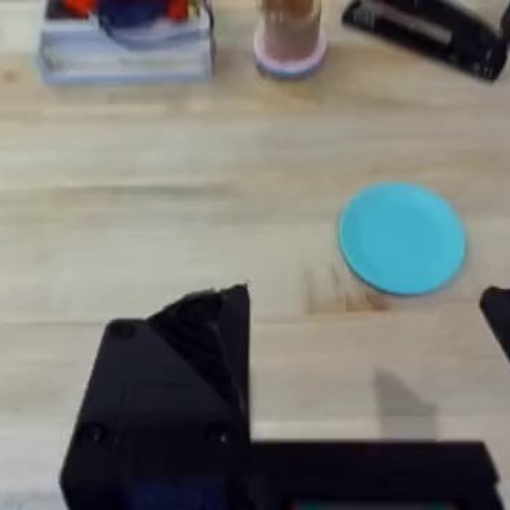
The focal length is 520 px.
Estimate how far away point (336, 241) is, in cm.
48.3
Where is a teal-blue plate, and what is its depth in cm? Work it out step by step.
Pixel: (403, 245)
Endpoints: (339, 238), (465, 238)
Span in the image = 465 − 339 = 126 px
Physical span ≈ 11.5 cm
Distance from the camera = focal length × physical span / span in the image = 520 × 11.5 / 126 = 47.5 cm
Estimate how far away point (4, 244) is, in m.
0.485
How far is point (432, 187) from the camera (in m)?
0.504
